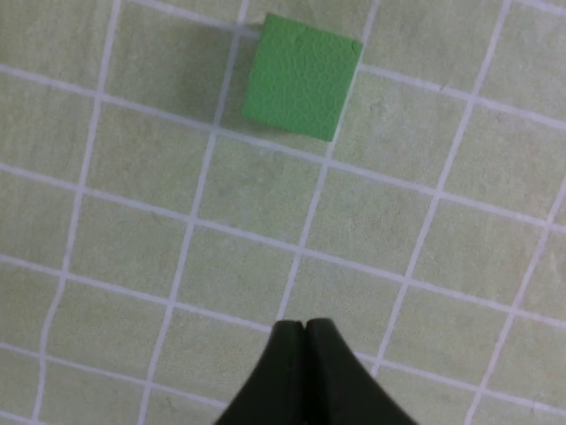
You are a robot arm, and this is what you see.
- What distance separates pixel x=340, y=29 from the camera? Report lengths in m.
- 0.214 m
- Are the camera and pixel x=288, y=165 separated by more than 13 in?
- no
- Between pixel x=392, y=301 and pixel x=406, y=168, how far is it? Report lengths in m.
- 0.059 m
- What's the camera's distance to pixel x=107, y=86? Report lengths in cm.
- 22.1 cm
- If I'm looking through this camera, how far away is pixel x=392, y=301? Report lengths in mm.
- 236 mm
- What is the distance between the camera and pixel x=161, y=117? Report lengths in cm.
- 22.3 cm
